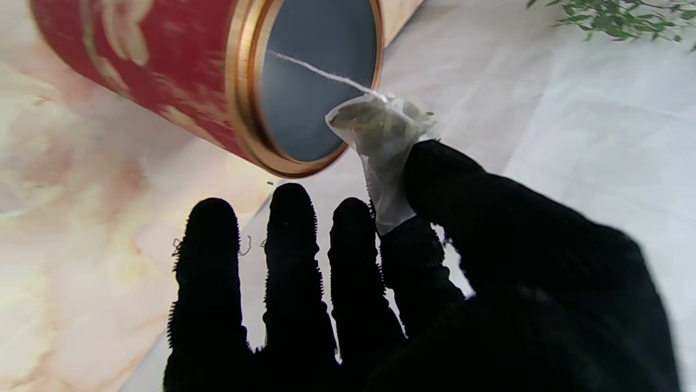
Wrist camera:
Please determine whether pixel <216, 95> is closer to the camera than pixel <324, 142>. Yes
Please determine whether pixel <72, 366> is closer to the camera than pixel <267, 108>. No
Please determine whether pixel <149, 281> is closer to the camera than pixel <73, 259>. No
